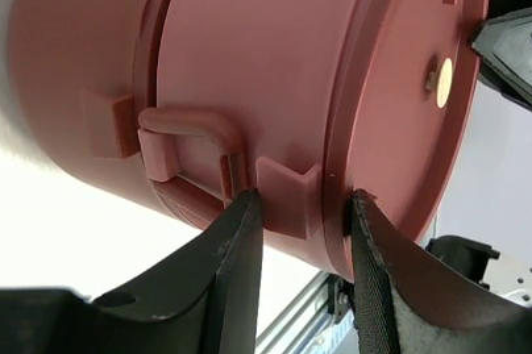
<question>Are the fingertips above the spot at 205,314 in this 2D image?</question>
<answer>yep</answer>
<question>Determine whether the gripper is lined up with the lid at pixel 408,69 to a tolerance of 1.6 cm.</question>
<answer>nope</answer>
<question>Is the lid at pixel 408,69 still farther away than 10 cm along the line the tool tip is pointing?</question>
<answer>nope</answer>
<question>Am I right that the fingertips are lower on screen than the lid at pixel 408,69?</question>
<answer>yep</answer>
